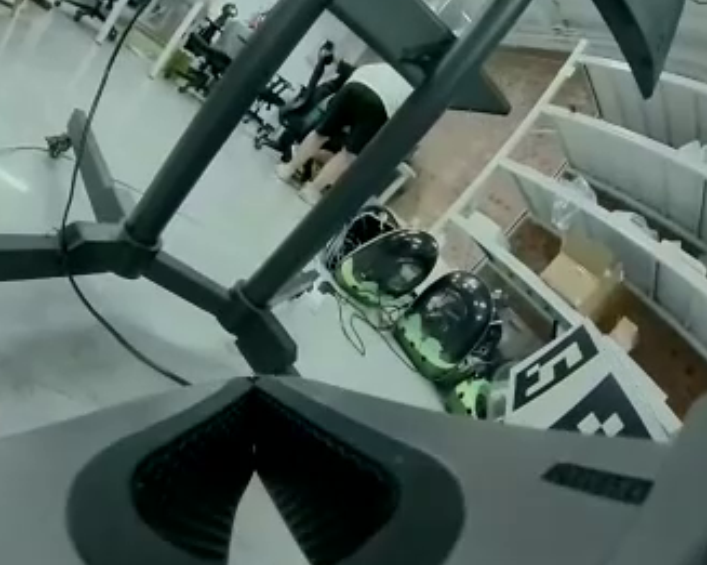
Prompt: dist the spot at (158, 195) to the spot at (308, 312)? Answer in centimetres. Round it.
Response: 69cm

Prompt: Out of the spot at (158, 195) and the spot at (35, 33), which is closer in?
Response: the spot at (158, 195)

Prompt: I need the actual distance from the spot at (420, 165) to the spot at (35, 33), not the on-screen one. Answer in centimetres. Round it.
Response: 331cm

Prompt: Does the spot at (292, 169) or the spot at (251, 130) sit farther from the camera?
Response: the spot at (251, 130)

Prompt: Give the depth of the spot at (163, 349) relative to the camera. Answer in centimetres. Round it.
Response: 44cm

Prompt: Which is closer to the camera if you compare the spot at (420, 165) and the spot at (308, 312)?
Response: the spot at (308, 312)

